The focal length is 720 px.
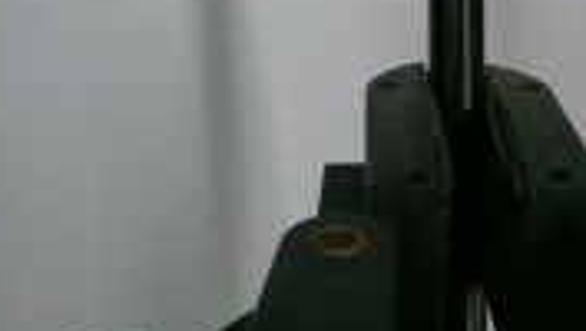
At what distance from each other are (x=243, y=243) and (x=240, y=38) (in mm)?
46

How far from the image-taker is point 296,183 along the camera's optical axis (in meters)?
0.167

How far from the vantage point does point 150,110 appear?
15.9 centimetres

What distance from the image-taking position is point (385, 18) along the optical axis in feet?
0.574

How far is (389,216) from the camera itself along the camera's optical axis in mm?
75

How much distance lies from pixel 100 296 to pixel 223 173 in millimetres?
34

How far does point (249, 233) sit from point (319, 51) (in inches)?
1.77

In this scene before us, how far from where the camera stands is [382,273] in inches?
2.59

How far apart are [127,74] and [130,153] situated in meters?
0.017

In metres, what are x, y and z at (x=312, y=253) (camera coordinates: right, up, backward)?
(0.002, -0.008, -0.069)

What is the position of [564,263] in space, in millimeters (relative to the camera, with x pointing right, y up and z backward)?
(27, -10, -71)

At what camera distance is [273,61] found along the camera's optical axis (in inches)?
6.57

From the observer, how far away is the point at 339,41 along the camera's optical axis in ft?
0.563

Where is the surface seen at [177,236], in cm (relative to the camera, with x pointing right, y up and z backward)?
(-2.4, -1.5, -15.9)

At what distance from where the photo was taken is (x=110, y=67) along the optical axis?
0.518 ft

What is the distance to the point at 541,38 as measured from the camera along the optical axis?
0.611 ft
